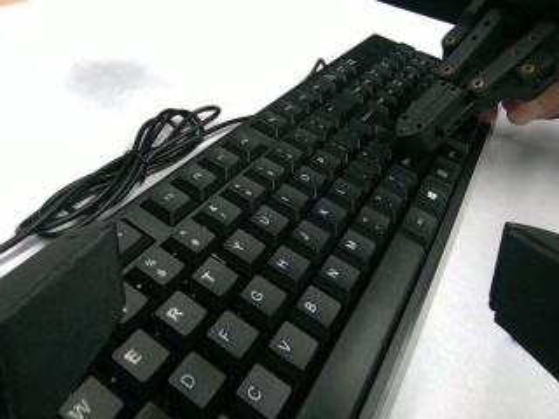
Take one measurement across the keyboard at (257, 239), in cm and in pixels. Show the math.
Actual size ≈ 13.0 cm
Edges: (139, 195), (422, 301)
Size in the image = √((422 − 139)² + (301 − 195)²) = 302 px
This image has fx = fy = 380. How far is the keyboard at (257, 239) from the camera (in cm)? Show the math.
Distance = focal length × actual size / size in the image = 380 × 13.0 / 302 = 16.4 cm
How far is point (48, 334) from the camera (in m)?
0.064
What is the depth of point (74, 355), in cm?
7.1
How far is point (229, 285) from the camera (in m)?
0.142
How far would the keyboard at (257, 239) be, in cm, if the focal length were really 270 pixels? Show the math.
Distance = focal length × actual size / size in the image = 270 × 13.0 / 302 = 11.6 cm
